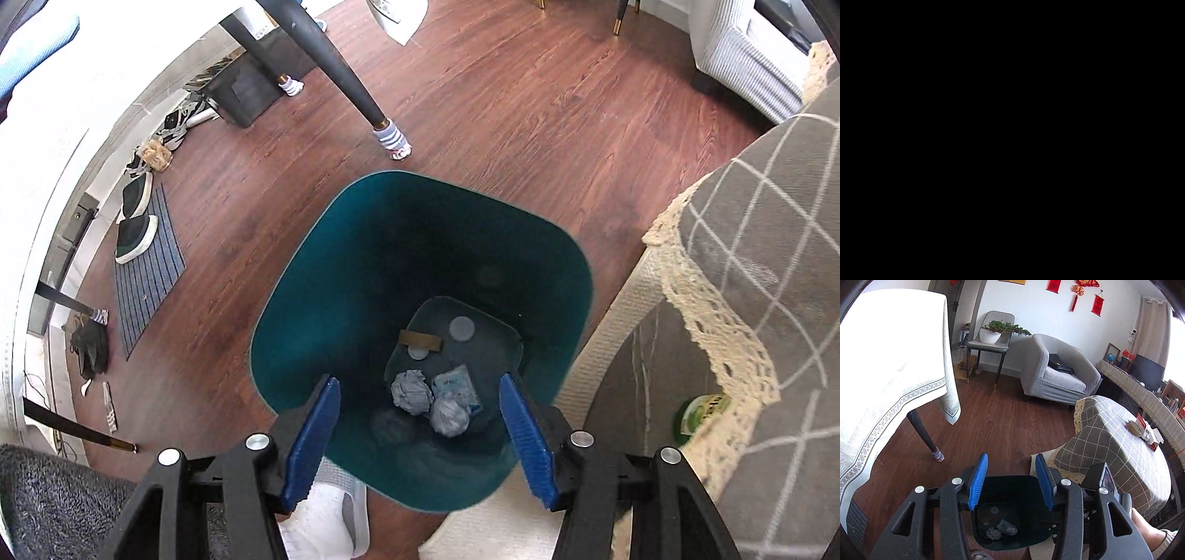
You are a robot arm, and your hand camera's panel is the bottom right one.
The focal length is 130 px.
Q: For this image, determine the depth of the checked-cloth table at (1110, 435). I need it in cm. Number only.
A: 23.8
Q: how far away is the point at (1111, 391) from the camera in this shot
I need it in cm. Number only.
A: 140.3
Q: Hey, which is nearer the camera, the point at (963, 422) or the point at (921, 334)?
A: point at (921, 334)
